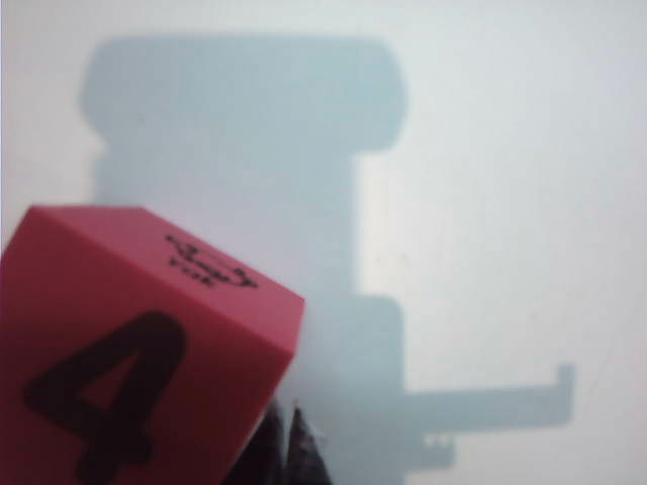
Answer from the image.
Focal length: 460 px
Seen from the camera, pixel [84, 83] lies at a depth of 12 centimeters.
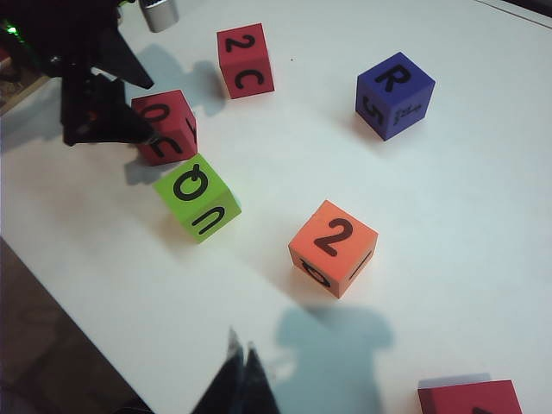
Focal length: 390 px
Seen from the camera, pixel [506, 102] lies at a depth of 40 centimeters.
